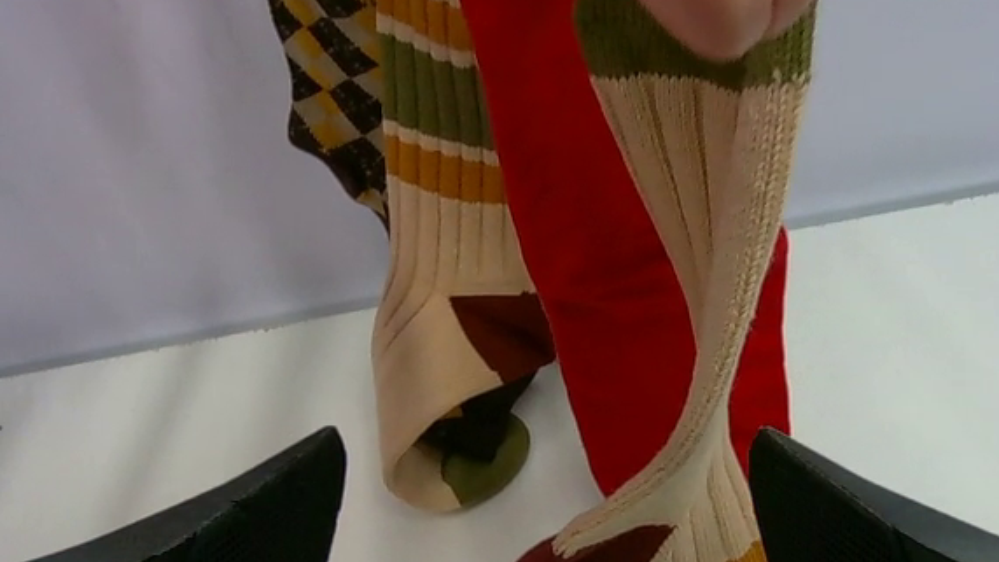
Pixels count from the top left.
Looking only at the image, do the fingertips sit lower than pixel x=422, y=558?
no
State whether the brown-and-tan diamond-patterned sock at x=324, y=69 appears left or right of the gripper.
left
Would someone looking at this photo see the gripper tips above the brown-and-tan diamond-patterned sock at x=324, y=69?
no
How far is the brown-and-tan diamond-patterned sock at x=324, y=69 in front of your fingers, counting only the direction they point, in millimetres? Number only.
208
